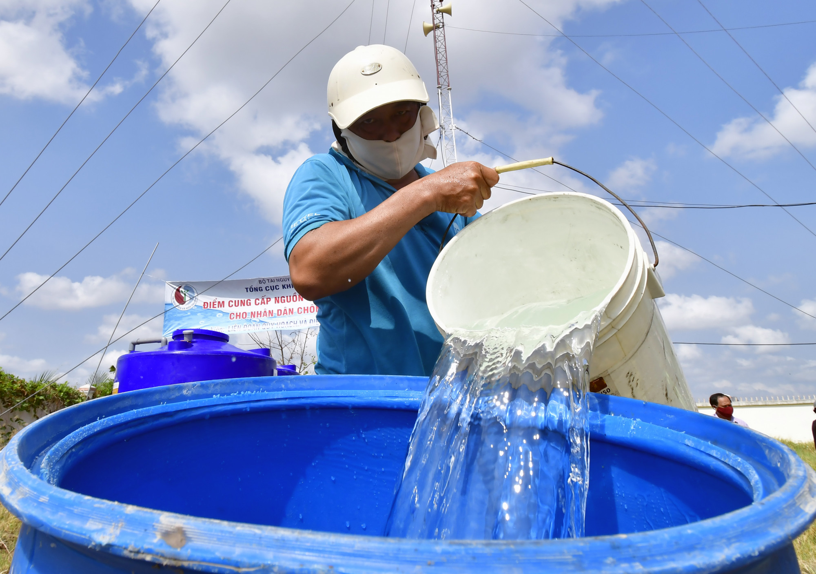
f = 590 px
The point at (468, 176) has a depth from the camera of 108.1 cm.
The distance from the camera to the white face mask @ (396, 149) is 132.1 cm.
The z-distance from the camera to the point at (212, 410) is 91.6 cm.
A string stretched from the point at (637, 482) to the point at (606, 436) would measure 7.2 cm.
Relative to the camera, the point at (606, 436) sits at a depth of 82.3 cm.
